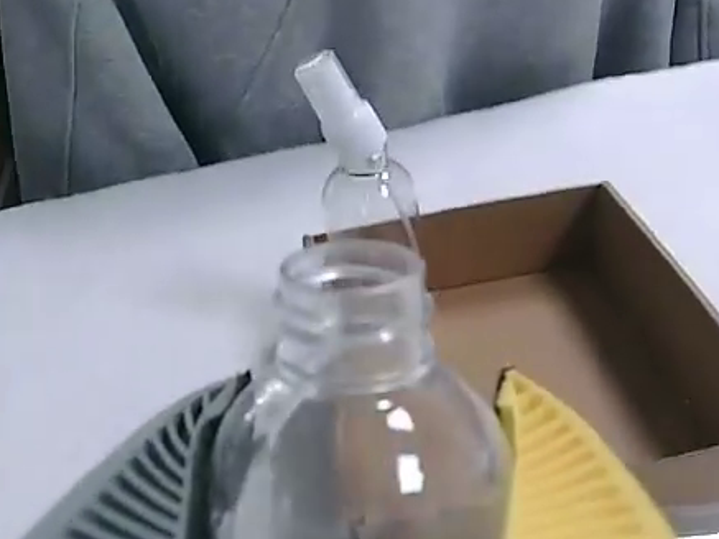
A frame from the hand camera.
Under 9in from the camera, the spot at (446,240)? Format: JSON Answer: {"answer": false}
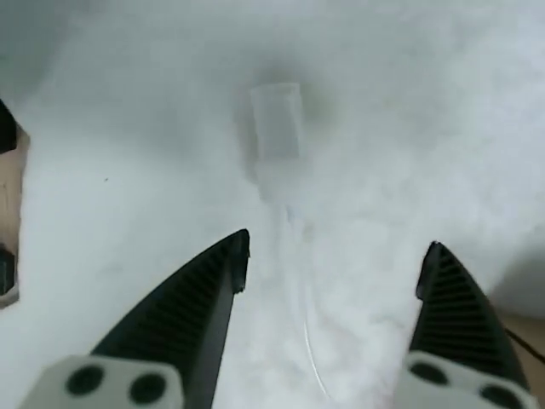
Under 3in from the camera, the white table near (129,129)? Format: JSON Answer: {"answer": false}
